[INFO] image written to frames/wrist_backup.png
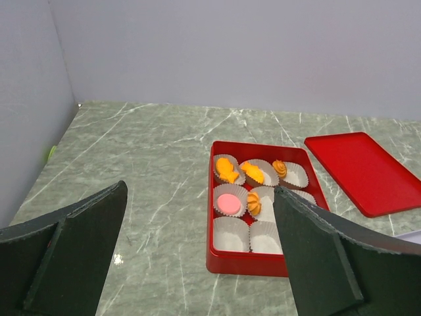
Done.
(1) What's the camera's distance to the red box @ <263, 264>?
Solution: 0.369 metres
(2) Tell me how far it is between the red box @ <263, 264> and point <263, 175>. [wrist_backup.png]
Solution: 0.214 metres
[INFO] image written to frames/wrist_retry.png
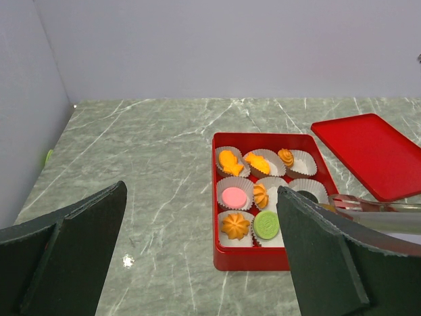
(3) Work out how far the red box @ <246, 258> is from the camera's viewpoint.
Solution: 0.356 metres
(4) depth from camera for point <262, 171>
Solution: 0.503 metres
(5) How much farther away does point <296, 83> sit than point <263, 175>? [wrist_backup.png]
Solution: 0.176 metres
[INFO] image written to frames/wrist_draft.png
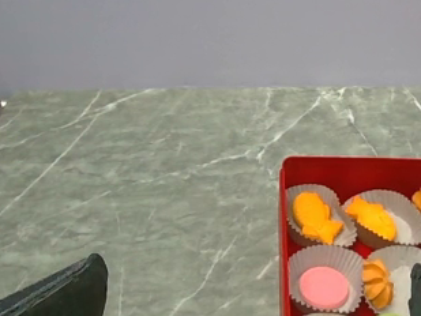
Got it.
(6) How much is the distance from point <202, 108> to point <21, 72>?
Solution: 0.245 metres
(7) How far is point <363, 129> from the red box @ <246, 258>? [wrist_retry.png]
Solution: 0.485 metres
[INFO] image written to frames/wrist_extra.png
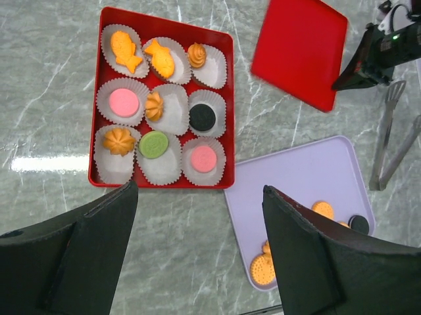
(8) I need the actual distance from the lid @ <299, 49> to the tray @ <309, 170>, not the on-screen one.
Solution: 0.254 metres
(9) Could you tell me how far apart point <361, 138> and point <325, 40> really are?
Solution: 0.229 metres
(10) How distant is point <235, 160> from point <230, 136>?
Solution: 0.067 metres
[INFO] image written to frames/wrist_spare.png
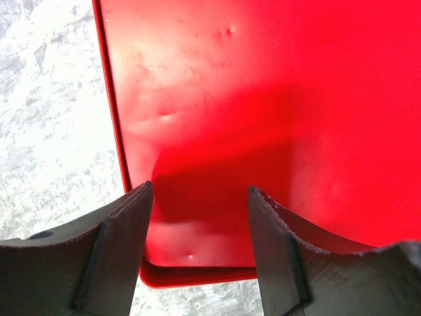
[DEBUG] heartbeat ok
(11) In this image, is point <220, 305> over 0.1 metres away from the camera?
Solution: yes
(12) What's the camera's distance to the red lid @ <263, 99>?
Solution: 0.160 metres
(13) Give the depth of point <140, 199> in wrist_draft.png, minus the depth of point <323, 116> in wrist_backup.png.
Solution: -0.200 metres
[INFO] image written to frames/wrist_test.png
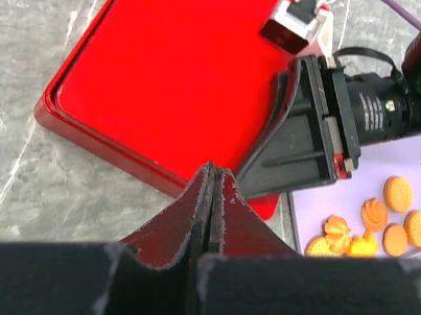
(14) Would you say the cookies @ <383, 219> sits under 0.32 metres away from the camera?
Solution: no
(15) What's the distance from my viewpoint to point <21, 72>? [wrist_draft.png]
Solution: 0.748 metres
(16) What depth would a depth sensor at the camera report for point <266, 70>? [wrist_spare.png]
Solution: 0.158 metres
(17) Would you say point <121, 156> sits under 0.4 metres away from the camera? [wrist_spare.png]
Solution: yes
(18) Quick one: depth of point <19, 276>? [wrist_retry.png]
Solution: 0.068 metres
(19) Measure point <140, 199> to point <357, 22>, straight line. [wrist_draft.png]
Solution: 0.361 metres
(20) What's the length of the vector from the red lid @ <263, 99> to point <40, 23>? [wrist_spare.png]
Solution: 0.181 metres
